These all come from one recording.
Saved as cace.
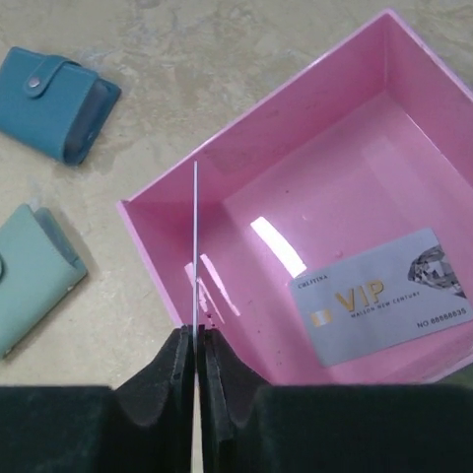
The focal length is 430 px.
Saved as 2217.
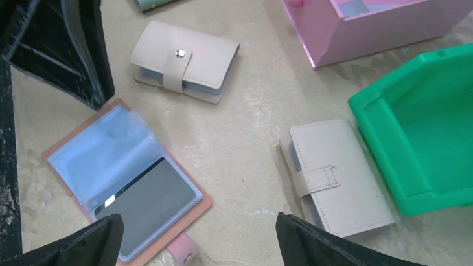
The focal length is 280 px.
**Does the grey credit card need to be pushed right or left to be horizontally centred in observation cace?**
left

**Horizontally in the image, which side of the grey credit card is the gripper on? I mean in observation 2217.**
right

